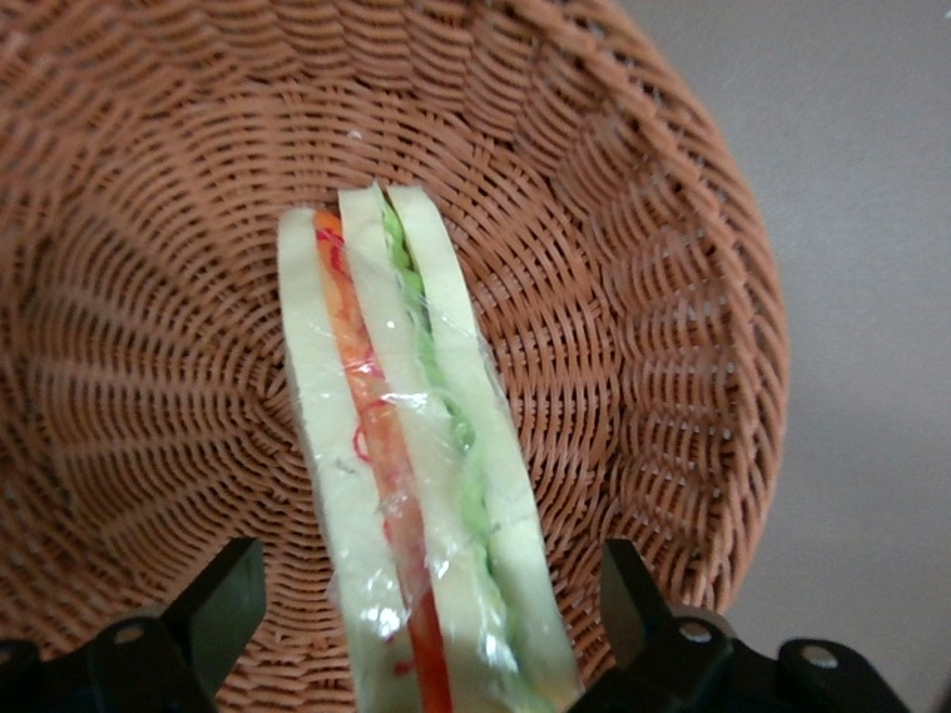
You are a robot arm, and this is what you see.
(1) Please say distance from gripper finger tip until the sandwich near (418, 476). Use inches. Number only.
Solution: 1.8
